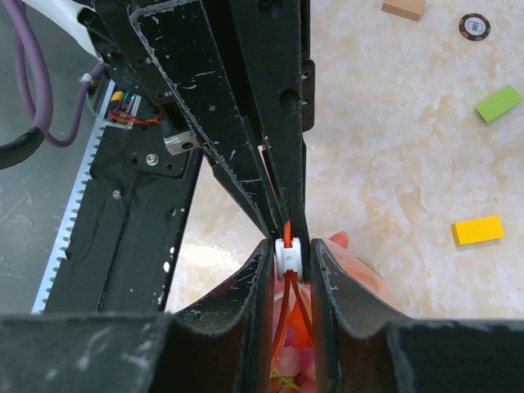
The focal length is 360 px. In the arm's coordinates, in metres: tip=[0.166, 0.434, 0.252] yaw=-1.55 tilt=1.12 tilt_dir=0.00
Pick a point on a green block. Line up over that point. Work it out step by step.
Green block: at (506, 97)
Going straight down, the gripper lands at: (293, 247)
Offset right in the picture ≈ 0.253 m
Offset up in the picture ≈ 0.203 m
Picture right, in the arm's axes = (cos(yaw), sin(yaw)) = (cos(-1.55), sin(-1.55)) = (0.021, -1.000)
Picture up, in the arm's axes = (-sin(yaw), cos(yaw)) = (1.000, 0.021)
Move = offset right * picture right + offset up * picture up = 0.253 * (0.021, -1.000) + 0.203 * (1.000, 0.021) = (0.208, -0.249) m
Target = tip + move = (0.166, 0.434) + (0.208, -0.249) = (0.374, 0.185) m
Distance to move = sqrt(0.208^2 + (-0.249)^2) = 0.324 m
Lined up already (within 0.02 m)? 0.324 >= 0.02, so no
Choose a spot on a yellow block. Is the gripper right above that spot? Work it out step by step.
Yellow block: at (482, 229)
Going straight down, the gripper lands at: (293, 247)
Offset right in the picture ≈ 0.210 m
Offset up in the picture ≈ 0.047 m
Picture right, in the arm's axes = (cos(yaw), sin(yaw)) = (cos(-1.55), sin(-1.55)) = (0.021, -1.000)
Picture up, in the arm's axes = (-sin(yaw), cos(yaw)) = (1.000, 0.021)
Move = offset right * picture right + offset up * picture up = 0.210 * (0.021, -1.000) + 0.047 * (1.000, 0.021) = (0.051, -0.209) m
Target = tip + move = (0.166, 0.434) + (0.051, -0.209) = (0.217, 0.225) m
Distance to move = sqrt(0.051^2 + (-0.209)^2) = 0.215 m
Lined up (within 0.02 m)? 0.215 >= 0.02, so no
